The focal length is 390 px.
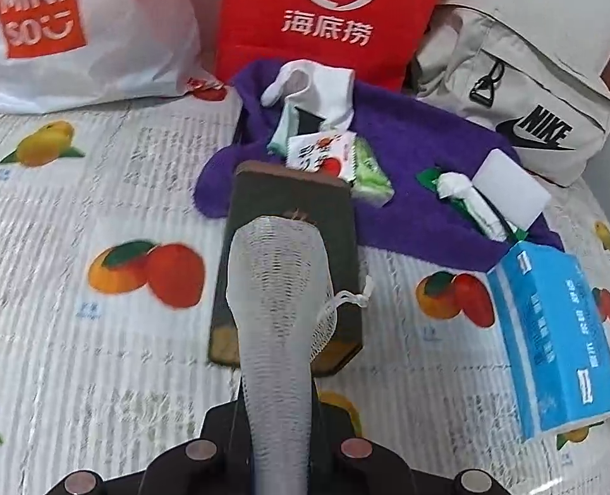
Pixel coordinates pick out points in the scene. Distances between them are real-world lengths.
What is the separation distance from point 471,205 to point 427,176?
0.058 metres

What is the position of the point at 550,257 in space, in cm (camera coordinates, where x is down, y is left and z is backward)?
(0.5, -21.4, -28.8)

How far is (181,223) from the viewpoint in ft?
0.934

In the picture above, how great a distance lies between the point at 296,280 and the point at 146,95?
0.339m

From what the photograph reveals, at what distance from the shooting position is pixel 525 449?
24.0cm

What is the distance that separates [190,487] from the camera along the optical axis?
6.1 centimetres

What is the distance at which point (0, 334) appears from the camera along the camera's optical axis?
0.194m

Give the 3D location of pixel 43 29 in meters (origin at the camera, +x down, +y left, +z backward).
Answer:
(-0.190, 0.214, -0.234)

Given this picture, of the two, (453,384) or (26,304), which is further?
(453,384)

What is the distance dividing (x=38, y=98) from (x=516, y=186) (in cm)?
49.7

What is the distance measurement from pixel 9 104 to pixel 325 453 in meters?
0.438

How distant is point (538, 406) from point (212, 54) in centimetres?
47.8

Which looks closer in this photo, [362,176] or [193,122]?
[362,176]

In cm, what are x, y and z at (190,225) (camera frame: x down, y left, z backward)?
(-1.7, 8.7, -28.6)

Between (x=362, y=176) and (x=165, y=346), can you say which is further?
(x=362, y=176)

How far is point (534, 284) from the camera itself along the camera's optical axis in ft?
0.887

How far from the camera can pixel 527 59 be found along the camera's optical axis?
386 millimetres

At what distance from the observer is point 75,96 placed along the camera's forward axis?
312mm

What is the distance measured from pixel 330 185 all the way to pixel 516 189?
23.2cm

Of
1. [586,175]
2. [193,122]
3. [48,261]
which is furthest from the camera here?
[586,175]

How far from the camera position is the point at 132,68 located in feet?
1.026

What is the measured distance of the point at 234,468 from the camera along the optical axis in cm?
6.5

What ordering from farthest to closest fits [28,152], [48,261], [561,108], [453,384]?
[561,108] → [28,152] → [453,384] → [48,261]
